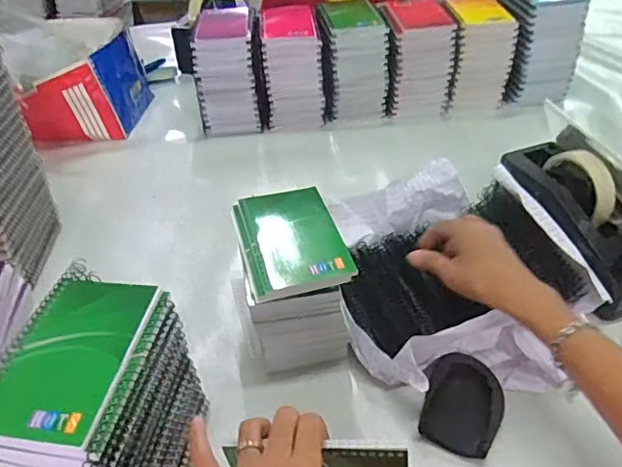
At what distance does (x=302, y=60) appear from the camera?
0.810m

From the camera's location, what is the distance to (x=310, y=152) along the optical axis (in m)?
0.826

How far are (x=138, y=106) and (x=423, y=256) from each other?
589mm

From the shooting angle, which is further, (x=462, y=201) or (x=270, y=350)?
(x=462, y=201)

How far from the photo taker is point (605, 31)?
1.156 meters

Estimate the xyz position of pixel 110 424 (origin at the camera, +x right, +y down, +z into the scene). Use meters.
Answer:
(-0.125, 0.119, 0.337)

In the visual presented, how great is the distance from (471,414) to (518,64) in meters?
0.599

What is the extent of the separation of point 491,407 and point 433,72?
0.547 meters

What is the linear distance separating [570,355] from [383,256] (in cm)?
26.4

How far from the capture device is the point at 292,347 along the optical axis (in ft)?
1.643

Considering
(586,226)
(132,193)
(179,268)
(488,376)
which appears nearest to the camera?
(488,376)

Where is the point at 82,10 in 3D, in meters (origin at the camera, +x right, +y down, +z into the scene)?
(-0.411, -0.402, 0.982)

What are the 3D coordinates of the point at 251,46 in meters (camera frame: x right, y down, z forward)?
(-0.085, -0.267, 0.787)

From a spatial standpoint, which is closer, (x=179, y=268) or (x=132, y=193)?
(x=179, y=268)

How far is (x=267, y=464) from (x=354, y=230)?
0.356 m

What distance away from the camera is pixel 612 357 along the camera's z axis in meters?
0.382

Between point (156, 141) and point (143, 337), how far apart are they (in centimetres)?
53.6

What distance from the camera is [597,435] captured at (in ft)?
1.486

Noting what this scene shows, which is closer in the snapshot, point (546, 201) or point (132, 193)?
point (546, 201)

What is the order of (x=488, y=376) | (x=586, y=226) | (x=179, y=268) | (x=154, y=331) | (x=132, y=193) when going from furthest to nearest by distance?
(x=132, y=193), (x=179, y=268), (x=586, y=226), (x=488, y=376), (x=154, y=331)

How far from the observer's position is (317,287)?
18.34 inches

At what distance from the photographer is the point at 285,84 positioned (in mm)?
830

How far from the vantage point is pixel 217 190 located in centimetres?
77.2
